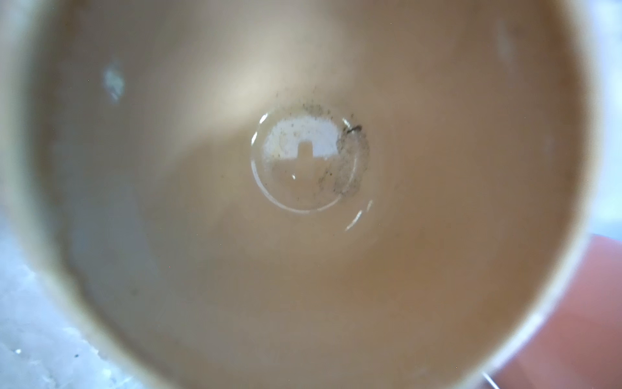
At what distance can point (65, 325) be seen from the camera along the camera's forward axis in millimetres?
137

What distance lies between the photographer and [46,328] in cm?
13.8

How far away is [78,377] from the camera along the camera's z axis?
0.474 ft

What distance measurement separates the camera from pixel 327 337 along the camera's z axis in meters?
0.070

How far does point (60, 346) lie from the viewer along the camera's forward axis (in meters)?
0.140

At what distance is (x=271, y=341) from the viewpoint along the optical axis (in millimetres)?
65

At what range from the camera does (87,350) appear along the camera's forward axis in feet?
0.463

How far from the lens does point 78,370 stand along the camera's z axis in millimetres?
144
